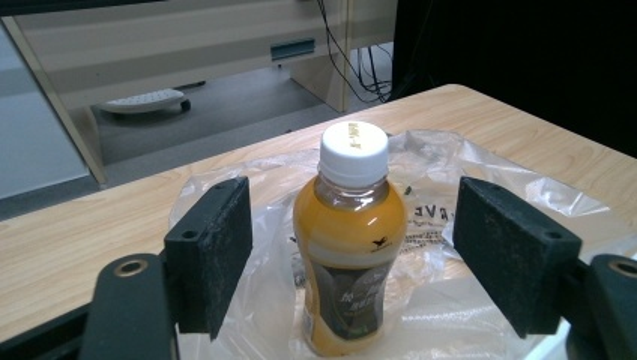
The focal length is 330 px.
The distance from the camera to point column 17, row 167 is 1117mm.
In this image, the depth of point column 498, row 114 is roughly 502mm.
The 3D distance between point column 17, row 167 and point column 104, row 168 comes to 293mm.
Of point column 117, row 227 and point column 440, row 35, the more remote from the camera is point column 440, row 35.
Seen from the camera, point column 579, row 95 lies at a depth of 1091mm.
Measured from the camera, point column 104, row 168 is 1381mm away.
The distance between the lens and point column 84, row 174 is 1250mm.
